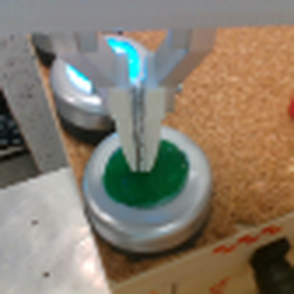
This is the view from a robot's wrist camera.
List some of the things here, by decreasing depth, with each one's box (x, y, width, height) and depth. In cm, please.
1. black plastic part: [252, 238, 42, 56], 25.0 cm
2. black plastic part: [60, 116, 56, 31], 23.3 cm
3. silver round push light: [49, 35, 98, 98], 21.4 cm
4. silver round push light: [84, 126, 126, 126], 17.2 cm

